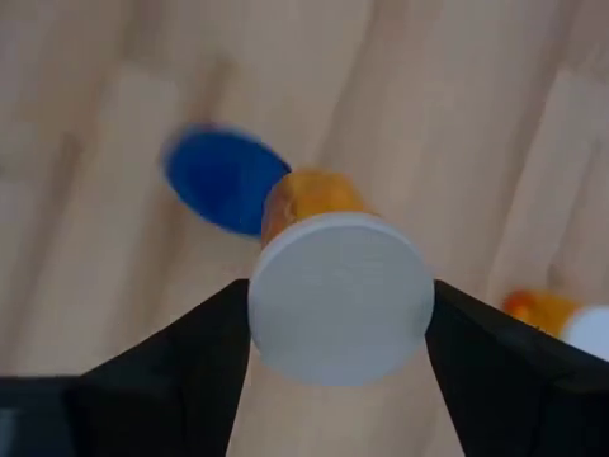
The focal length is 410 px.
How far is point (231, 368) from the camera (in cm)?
8.6
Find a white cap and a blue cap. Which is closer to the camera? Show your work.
White cap: at (343, 283), depth ~ 9.2 cm
Blue cap: at (223, 170), depth ~ 16.7 cm
Depths: 9.2 < 16.7
Closer: white cap
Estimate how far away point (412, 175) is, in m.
0.274
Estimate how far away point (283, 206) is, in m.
0.128
